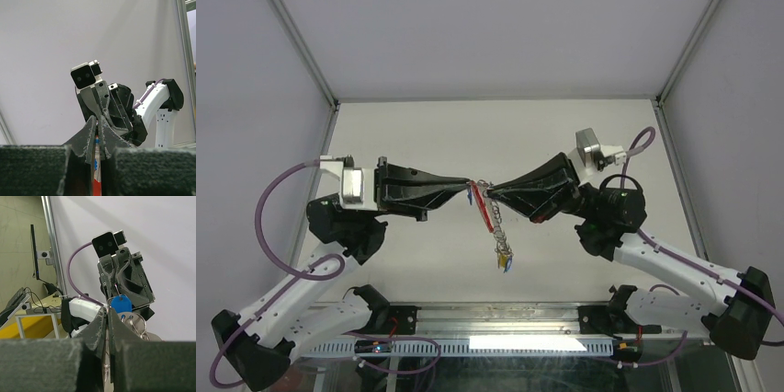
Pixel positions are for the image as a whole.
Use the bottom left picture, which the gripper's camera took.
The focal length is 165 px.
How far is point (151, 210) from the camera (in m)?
0.657
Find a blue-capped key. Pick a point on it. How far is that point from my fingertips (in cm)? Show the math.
Where the fingertips would meet: at (107, 311), depth: about 14.9 cm
Blue-capped key: at (121, 304), depth: about 16.8 cm
Ahead = object depth - fingertip depth = 16.8 - 14.9 = 1.9 cm
Right of the fingertips: about 1.4 cm
Down from the fingertips: about -0.4 cm
Distance = sqrt(ahead^2 + right^2 + down^2) = sqrt(1.9^2 + 1.4^2 + (-0.4)^2) = 2.4 cm
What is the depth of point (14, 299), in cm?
76.4
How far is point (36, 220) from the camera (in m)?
3.680
